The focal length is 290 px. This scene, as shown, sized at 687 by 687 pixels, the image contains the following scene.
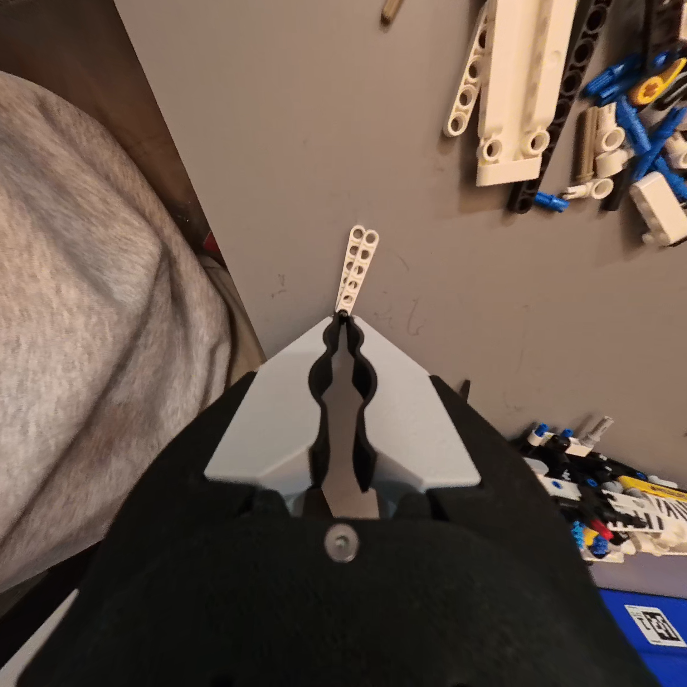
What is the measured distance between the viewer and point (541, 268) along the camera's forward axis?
5.80 inches

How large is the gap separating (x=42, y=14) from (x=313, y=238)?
0.218 meters

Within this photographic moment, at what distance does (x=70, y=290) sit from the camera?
0.128 metres

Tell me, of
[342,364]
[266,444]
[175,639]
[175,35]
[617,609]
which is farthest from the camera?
[617,609]

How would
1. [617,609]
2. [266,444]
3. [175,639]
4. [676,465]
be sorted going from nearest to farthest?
1. [175,639]
2. [266,444]
3. [676,465]
4. [617,609]

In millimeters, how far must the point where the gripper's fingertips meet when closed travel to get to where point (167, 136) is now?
178

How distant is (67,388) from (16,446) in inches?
1.25

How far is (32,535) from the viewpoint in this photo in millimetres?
162

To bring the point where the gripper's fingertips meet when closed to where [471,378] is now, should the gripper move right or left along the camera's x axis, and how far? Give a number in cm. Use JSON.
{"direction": "right", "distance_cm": 8.2}

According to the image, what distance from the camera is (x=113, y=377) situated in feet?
0.559

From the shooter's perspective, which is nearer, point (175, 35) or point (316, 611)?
point (316, 611)

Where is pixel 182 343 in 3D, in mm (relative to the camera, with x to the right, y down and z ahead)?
(-122, 0, 219)

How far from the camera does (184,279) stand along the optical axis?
0.678 feet

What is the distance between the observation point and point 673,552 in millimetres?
175

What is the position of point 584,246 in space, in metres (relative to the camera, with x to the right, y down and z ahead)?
(0.118, -0.047, 0.141)

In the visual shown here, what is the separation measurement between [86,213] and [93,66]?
4.07 inches

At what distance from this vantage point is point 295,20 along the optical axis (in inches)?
4.14

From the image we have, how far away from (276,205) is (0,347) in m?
0.134

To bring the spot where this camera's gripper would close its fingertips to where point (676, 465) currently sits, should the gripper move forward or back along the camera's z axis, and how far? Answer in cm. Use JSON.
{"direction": "forward", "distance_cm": 6.2}

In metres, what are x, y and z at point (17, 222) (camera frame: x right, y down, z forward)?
(-0.129, -0.048, 0.114)

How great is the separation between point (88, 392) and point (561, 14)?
0.797ft

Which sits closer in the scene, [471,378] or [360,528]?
[360,528]

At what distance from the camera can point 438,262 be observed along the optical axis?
148mm

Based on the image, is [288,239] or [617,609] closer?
[288,239]

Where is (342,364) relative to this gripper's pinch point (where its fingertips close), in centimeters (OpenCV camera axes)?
(-0.1, 2.8, 3.0)

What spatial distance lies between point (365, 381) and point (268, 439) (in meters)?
0.041

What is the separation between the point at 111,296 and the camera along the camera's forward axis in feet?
0.478
